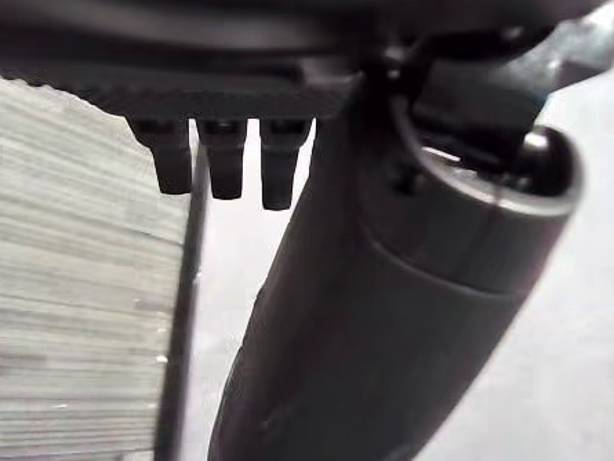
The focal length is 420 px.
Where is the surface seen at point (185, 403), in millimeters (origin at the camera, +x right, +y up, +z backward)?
(-192, -273, -644)

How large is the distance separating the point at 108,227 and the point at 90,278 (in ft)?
0.304

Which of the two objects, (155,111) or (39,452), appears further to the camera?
(39,452)

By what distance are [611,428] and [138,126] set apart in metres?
0.377

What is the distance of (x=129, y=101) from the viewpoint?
0.212 feet

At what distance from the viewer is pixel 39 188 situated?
59.6 cm

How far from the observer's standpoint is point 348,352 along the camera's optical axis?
0.080 m

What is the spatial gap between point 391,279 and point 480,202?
0.71 inches

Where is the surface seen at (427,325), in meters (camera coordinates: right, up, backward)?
(0.020, -0.016, -0.072)

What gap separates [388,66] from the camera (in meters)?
0.057

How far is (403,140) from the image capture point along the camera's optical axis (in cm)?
5.9

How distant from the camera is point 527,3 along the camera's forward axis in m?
0.050

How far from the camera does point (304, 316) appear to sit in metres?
0.083

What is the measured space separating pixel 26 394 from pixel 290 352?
0.611 meters

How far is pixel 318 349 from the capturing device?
8.4 centimetres

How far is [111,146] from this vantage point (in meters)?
0.708

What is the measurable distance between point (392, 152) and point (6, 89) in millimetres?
737

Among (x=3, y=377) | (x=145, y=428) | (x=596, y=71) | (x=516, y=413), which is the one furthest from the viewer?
(x=145, y=428)

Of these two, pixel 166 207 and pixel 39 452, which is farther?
pixel 166 207

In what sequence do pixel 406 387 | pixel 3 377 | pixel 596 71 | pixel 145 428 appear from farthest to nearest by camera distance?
pixel 145 428 → pixel 3 377 → pixel 406 387 → pixel 596 71

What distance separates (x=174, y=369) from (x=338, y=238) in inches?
27.12

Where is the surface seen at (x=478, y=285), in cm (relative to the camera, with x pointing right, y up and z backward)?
(2.6, -0.8, -6.5)
